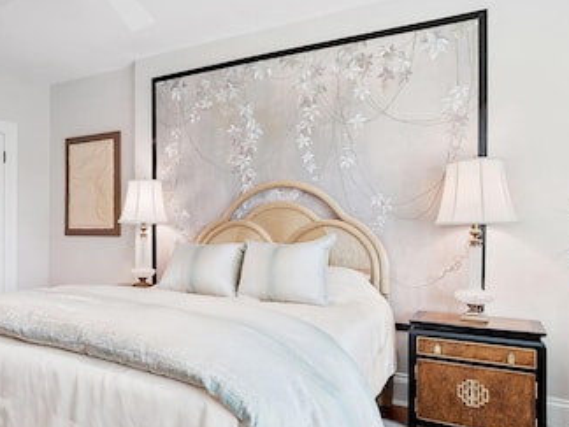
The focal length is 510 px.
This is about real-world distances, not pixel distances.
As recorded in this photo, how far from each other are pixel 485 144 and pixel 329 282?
46.8 inches

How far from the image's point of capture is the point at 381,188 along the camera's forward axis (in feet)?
11.4

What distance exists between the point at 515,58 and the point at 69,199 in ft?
12.5

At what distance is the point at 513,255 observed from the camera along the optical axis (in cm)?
319

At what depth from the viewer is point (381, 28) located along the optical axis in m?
3.59

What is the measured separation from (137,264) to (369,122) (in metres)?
2.19

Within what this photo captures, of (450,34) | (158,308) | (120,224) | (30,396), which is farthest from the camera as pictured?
(120,224)

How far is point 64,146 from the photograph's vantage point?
494 cm

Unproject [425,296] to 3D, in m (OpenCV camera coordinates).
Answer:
(0.85, 0.53, 3.32)

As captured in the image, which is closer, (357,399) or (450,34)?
(357,399)

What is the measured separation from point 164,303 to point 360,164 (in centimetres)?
176

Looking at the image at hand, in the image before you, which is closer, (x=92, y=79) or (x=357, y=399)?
(x=357, y=399)

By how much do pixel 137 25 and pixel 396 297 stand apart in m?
2.59

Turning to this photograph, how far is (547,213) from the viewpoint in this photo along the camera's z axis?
313 cm

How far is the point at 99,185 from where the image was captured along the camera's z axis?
4.66 m

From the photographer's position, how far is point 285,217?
3.65 meters

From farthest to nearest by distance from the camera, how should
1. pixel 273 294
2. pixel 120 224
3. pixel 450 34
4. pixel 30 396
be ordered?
pixel 120 224
pixel 450 34
pixel 273 294
pixel 30 396

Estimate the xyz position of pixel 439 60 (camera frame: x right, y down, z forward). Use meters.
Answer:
(0.90, -0.90, 3.42)

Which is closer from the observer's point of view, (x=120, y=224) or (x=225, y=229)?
(x=225, y=229)

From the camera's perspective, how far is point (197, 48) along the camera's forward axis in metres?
4.18

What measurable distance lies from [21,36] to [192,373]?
3527mm

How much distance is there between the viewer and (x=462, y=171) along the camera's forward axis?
3.01 m

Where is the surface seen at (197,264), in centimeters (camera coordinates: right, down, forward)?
(-55, 32, 310)
